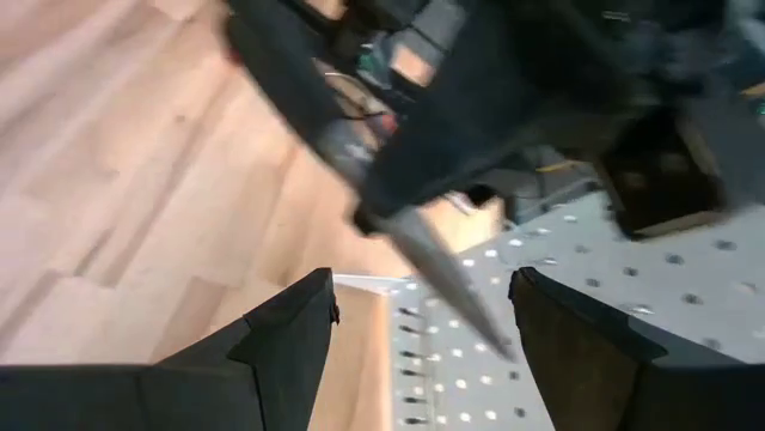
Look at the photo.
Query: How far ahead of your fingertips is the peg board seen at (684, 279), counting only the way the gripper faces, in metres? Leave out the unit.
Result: 0.104
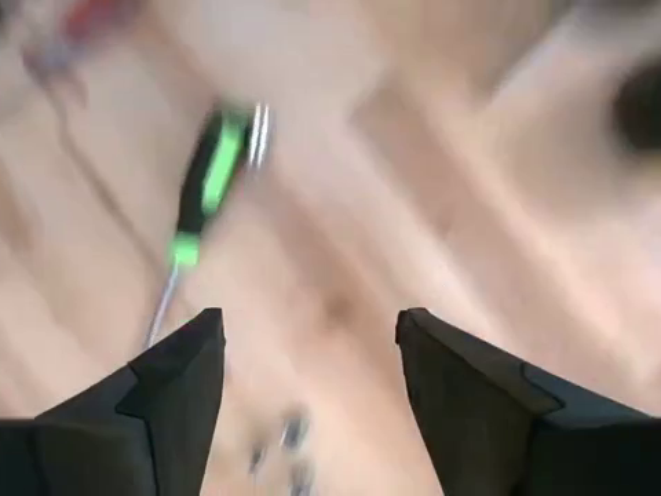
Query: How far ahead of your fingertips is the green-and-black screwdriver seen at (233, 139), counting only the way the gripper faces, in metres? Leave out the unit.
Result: 0.199
